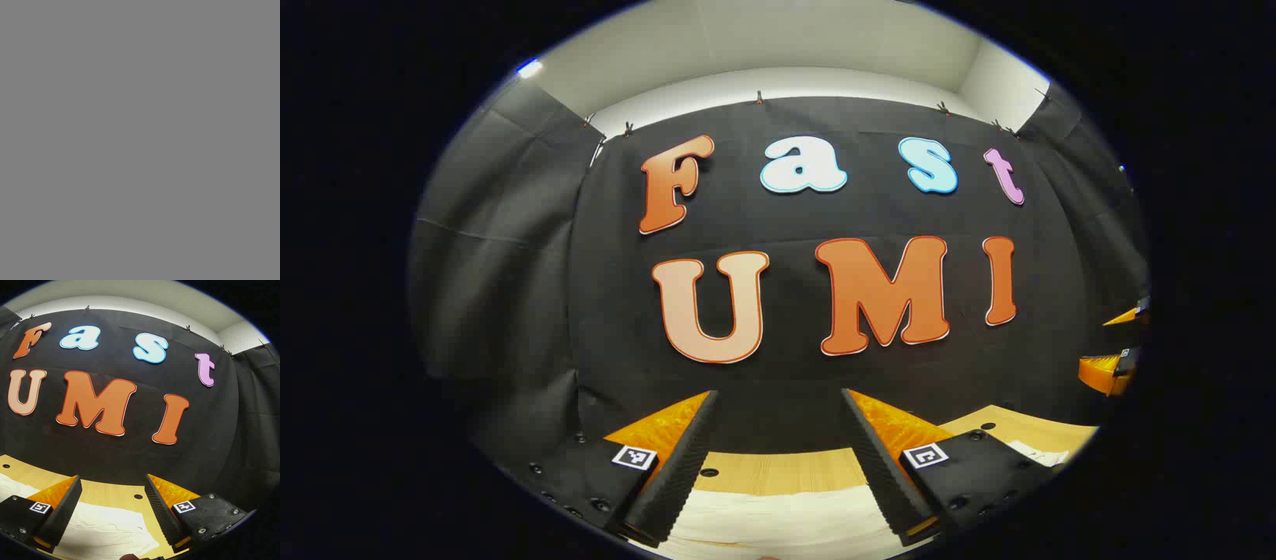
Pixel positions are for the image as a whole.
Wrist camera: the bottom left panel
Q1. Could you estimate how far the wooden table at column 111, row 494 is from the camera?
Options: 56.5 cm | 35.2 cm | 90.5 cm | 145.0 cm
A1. 56.5 cm

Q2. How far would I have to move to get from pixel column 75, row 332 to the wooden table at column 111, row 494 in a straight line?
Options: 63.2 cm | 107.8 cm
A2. 107.8 cm

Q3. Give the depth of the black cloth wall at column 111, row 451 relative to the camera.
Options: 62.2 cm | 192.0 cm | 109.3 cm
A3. 62.2 cm

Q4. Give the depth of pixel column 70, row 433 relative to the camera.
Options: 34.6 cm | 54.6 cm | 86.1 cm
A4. 54.6 cm

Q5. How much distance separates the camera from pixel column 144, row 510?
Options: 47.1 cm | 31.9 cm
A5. 47.1 cm

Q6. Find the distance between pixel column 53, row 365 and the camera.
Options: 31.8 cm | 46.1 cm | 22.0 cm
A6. 46.1 cm

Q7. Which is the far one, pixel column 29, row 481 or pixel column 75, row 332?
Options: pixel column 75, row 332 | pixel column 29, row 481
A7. pixel column 75, row 332

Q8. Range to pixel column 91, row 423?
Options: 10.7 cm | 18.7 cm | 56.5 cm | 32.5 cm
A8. 56.5 cm

